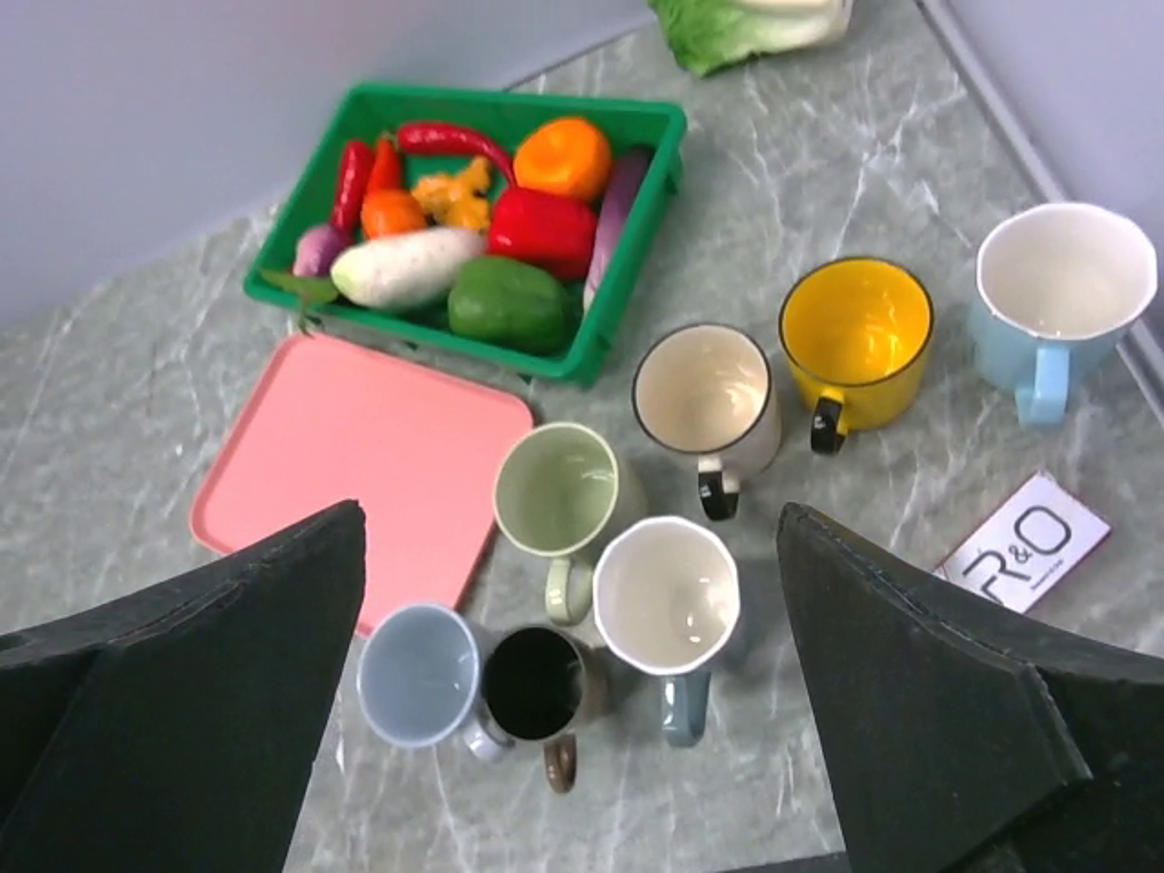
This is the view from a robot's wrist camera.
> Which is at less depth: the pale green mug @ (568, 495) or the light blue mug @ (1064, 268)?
light blue mug
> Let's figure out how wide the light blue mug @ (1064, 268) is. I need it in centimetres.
8.4
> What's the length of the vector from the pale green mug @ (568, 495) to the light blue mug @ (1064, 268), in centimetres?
34.4
